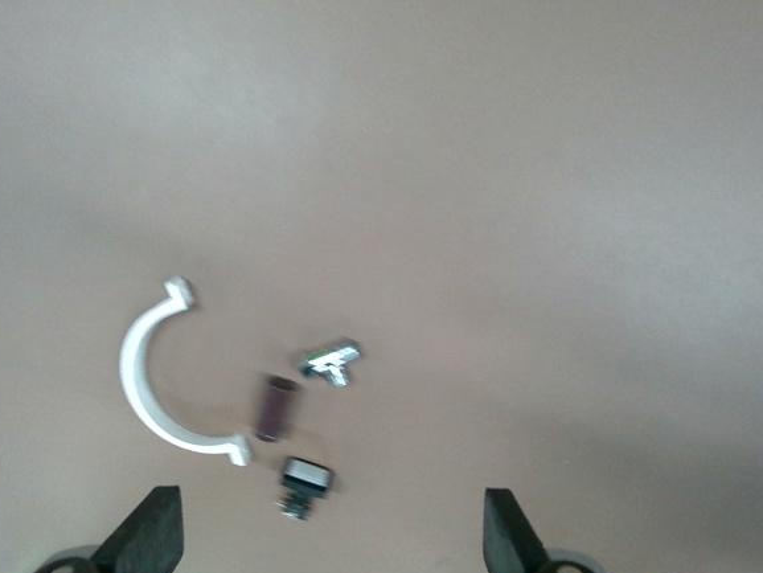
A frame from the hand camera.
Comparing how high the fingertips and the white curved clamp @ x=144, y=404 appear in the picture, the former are lower.
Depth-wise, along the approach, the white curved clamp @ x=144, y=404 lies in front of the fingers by 0.361 metres.
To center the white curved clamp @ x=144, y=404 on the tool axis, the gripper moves 0.219 metres to the left and 0.054 metres down.
